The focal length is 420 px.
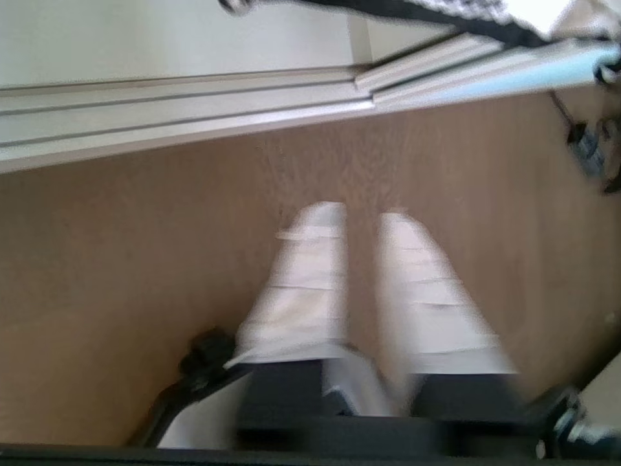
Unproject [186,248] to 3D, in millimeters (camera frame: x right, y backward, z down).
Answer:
(-223, -770, 29)

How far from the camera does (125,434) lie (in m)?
0.701

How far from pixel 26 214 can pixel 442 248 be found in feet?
3.166

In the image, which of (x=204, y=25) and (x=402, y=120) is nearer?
(x=204, y=25)

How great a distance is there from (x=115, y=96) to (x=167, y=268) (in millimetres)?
291

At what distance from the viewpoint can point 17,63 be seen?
0.586m

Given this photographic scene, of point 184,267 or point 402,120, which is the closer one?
point 184,267

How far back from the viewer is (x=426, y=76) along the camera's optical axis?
736 mm

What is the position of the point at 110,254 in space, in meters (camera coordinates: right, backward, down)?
(-0.323, -0.692, 0.034)

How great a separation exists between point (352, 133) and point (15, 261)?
0.702 m

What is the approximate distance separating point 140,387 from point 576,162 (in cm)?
171.1

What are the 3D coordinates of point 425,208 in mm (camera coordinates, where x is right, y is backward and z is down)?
(313, -1140, -67)

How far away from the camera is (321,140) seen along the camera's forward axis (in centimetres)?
94.2

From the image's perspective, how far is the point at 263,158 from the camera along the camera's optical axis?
0.860 meters

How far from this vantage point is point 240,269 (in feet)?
2.716

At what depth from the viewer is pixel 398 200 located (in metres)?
1.075

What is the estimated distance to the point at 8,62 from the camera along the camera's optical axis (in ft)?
1.905

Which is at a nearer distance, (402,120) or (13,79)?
(13,79)

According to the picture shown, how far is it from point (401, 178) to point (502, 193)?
18.74 inches

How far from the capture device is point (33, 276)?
2.069 feet

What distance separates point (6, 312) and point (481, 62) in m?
0.788
